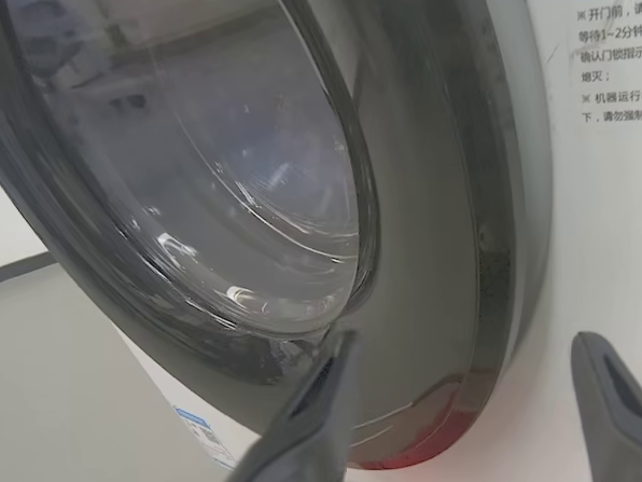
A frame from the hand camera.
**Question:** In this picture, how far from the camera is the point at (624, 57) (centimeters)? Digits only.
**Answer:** 15.0

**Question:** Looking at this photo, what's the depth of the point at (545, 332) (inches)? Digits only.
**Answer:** 8.9

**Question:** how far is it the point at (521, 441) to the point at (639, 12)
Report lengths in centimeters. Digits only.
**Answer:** 23.0

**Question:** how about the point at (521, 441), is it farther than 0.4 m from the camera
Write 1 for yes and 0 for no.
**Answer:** 0

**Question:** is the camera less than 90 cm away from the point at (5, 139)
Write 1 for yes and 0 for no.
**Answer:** 1

